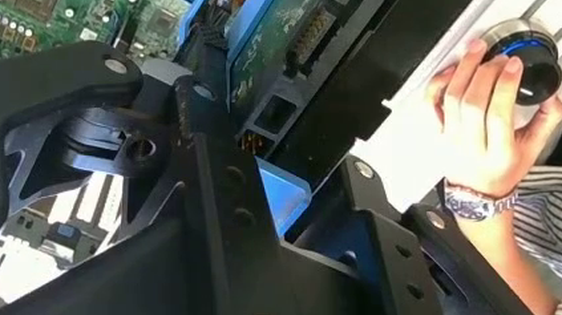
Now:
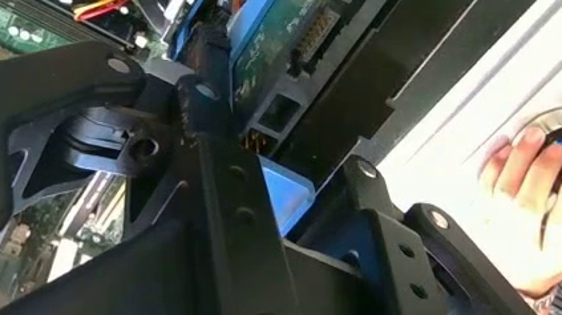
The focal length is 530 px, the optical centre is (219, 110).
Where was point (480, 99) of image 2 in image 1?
hidden
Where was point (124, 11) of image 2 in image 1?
out of view
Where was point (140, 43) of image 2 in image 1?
out of view
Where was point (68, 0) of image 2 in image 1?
out of view
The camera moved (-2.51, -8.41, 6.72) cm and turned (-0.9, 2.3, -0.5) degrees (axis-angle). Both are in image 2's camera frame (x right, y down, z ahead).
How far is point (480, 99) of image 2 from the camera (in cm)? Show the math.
Same point in image 1: hidden, so can't triangulate
Depth ≈ 40.9 cm
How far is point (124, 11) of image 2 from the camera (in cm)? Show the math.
Same point in image 1: out of view, so can't triangulate
Depth ≈ 33.5 cm
